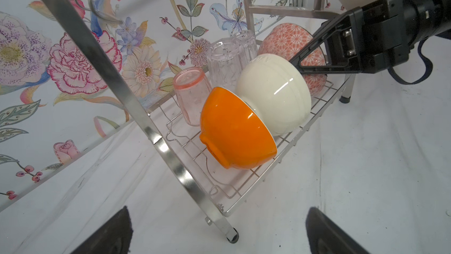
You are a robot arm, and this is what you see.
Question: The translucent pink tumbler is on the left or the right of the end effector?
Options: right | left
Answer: left

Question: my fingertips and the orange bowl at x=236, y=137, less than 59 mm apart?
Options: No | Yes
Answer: No

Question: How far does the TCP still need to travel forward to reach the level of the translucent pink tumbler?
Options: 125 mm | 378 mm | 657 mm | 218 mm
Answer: 218 mm

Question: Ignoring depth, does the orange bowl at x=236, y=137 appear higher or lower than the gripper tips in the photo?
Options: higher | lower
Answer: higher

